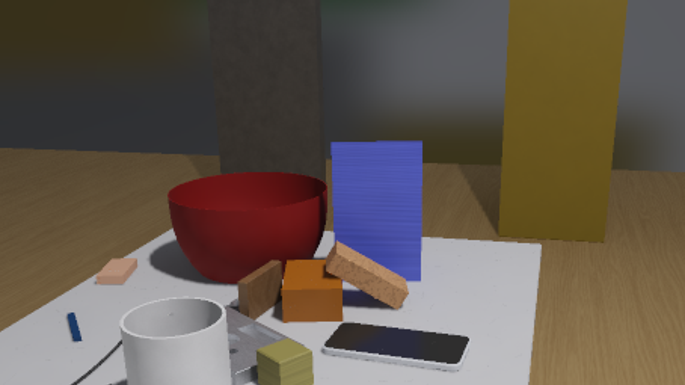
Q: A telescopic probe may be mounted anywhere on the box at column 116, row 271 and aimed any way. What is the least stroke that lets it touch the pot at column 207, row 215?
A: roughly 7 centimetres
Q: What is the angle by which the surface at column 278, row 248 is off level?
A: roughly 76 degrees
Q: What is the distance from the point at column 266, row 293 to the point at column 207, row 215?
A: roughly 13 centimetres
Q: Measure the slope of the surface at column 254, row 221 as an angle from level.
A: roughly 88 degrees
